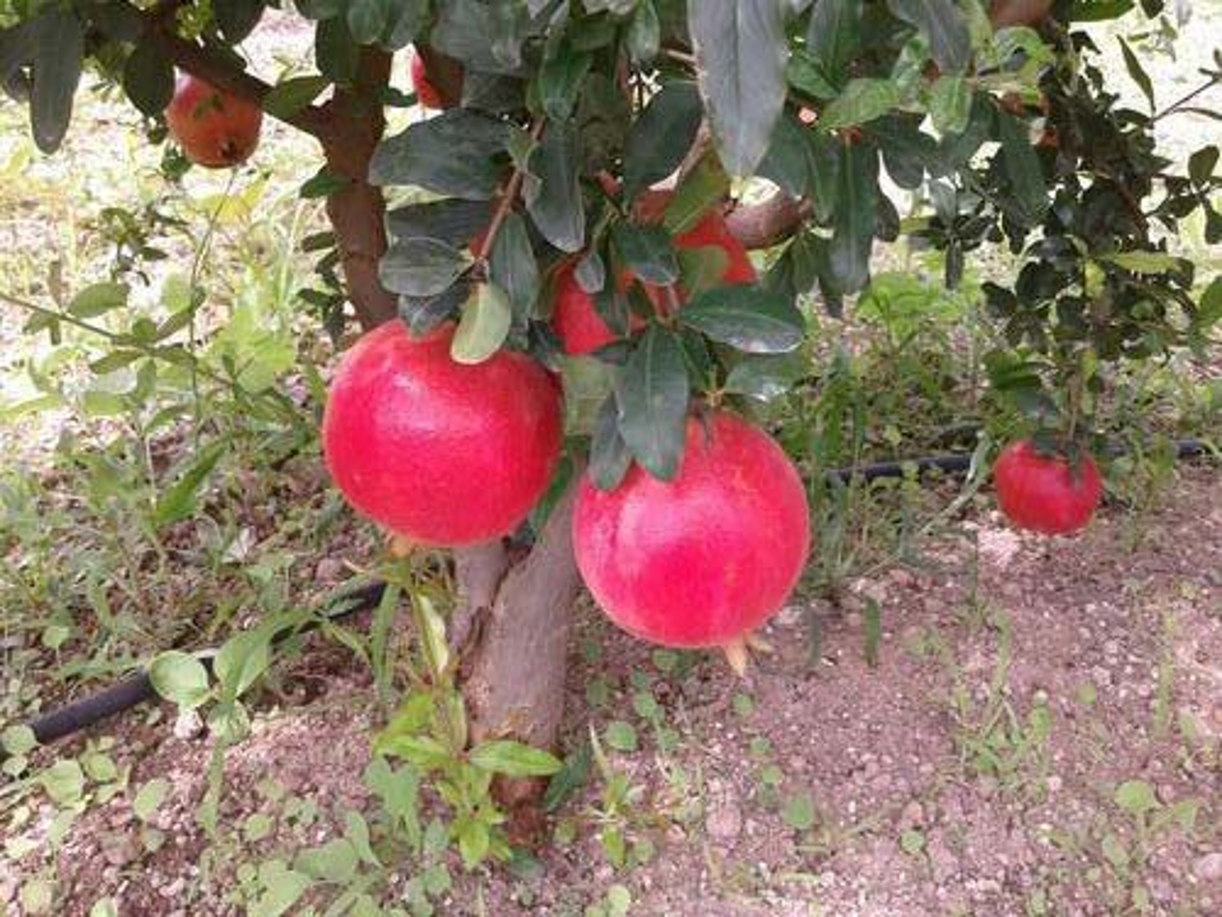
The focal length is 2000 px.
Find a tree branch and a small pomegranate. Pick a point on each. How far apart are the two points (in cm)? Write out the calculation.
Tree branch: pixel (223, 72), depth ≈ 100.6 cm
Small pomegranate: pixel (441, 436), depth ≈ 78.0 cm
Offset in the image plane ≈ 22.6 cm
Depth offset = 100.6 - 78.0 = 22.6 cm
Straight-line distance = sqrt(offset in the image plane^2 + depth offset^2) = sqrt(22.6^2 + 22.6^2) = 32.0 cm
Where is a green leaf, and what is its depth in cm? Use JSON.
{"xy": [656, 402], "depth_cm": 75.8}
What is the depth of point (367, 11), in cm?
75.4
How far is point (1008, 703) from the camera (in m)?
1.357
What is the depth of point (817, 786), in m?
1.299
